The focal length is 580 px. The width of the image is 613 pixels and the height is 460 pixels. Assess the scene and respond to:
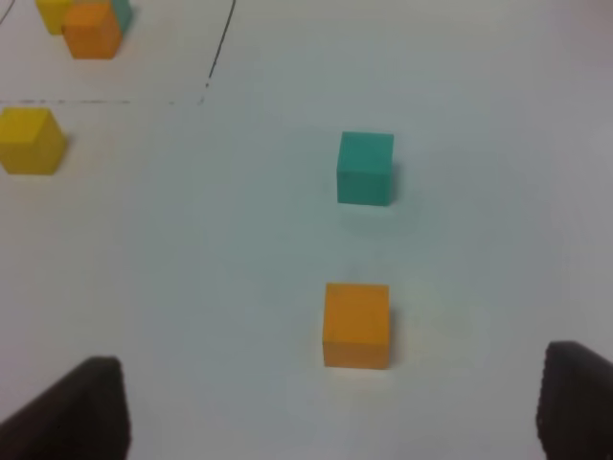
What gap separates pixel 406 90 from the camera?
54.0 centimetres

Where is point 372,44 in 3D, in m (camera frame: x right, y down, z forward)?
(0.063, -0.186, 0.585)

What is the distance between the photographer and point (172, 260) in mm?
433

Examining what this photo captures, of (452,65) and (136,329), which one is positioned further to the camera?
(452,65)

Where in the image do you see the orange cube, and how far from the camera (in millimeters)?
[356,325], 354 millimeters

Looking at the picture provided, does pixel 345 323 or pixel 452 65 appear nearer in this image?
pixel 345 323

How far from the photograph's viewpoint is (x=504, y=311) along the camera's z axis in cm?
39.5

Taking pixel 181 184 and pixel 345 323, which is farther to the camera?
pixel 181 184

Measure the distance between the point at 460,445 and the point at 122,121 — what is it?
1.266ft

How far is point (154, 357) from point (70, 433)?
301mm

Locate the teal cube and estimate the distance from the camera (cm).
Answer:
(364, 168), 43.0 cm

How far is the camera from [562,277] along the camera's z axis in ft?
1.346

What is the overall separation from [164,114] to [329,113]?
0.490 feet

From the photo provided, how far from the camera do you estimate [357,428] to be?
0.351m

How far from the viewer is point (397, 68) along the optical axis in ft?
1.837

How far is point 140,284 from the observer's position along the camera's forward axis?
0.421 meters

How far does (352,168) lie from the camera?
43.0 cm

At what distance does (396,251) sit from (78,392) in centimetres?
34.6

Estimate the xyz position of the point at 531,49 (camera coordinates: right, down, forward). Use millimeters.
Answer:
(215, -176, 570)
